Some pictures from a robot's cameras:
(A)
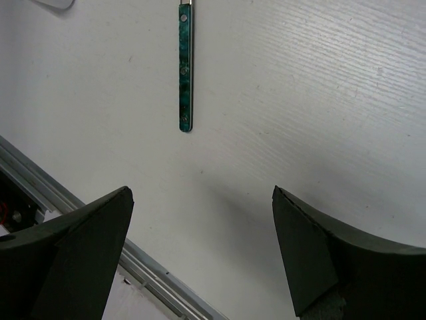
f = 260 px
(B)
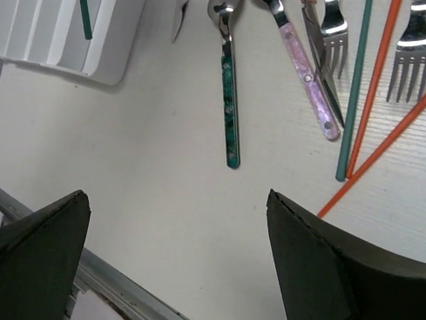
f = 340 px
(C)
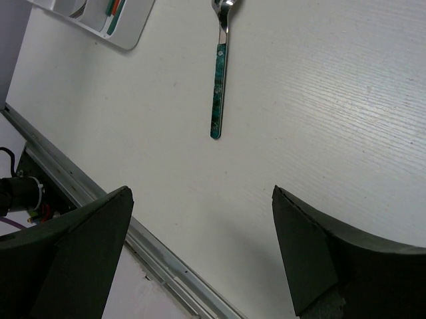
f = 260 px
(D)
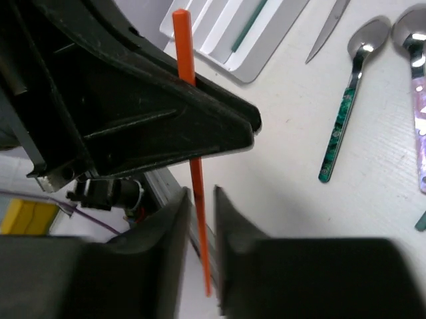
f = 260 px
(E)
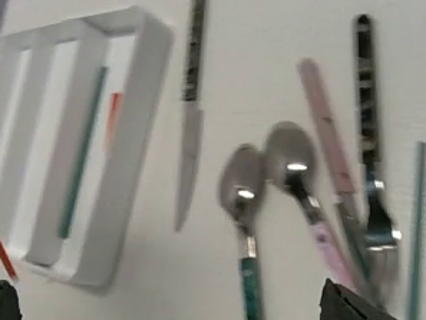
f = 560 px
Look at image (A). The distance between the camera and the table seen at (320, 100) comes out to 20.8 centimeters.
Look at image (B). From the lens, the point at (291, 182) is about 30.9 centimeters away.
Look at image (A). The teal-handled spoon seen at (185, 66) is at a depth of 24.4 centimeters.
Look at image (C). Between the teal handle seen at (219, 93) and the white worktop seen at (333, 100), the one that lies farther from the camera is the teal handle.
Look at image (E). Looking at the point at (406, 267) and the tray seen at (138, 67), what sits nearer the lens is the point at (406, 267).
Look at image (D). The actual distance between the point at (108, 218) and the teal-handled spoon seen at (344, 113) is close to 57.6 centimeters.
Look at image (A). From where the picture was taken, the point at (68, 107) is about 33.5 centimeters away.
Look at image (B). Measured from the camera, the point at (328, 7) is 30.5 centimeters away.
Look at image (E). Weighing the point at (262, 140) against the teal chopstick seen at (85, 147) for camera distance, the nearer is the point at (262, 140).
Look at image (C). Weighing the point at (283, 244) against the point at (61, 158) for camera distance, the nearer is the point at (283, 244).
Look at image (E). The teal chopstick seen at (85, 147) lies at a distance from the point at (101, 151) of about 2.8 centimeters.
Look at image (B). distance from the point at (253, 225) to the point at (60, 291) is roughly 22.9 centimeters
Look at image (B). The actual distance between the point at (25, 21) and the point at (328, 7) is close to 51.3 centimeters.
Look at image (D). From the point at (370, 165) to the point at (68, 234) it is 87.7 centimeters.
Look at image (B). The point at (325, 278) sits 8.8 centimeters from the camera.
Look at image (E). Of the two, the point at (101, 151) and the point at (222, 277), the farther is the point at (101, 151).
